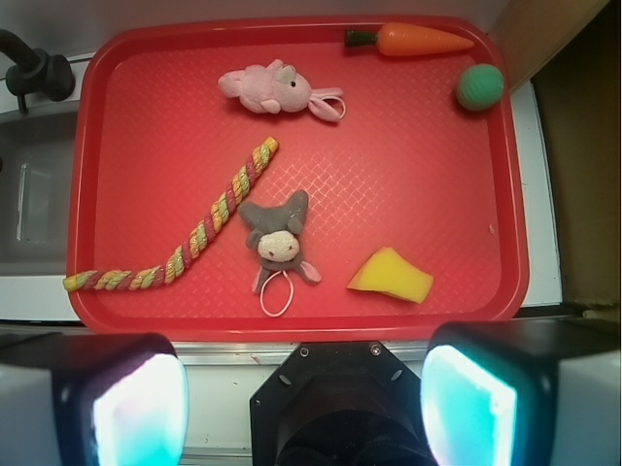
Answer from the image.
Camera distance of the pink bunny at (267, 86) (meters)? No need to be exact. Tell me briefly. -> From where the picture was taken, the pink bunny at (267, 86) is about 0.29 m away.
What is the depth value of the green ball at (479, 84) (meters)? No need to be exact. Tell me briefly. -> In camera coordinates, the green ball at (479, 84) has a depth of 0.29 m.
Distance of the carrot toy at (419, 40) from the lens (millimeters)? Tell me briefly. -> The distance between the lens and the carrot toy at (419, 40) is 301 mm.
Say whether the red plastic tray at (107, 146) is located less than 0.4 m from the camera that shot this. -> Yes.
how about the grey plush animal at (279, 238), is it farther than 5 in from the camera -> Yes.
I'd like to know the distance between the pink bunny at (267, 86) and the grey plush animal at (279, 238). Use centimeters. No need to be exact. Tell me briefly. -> From the pink bunny at (267, 86) to the grey plush animal at (279, 238) it is 14 cm.
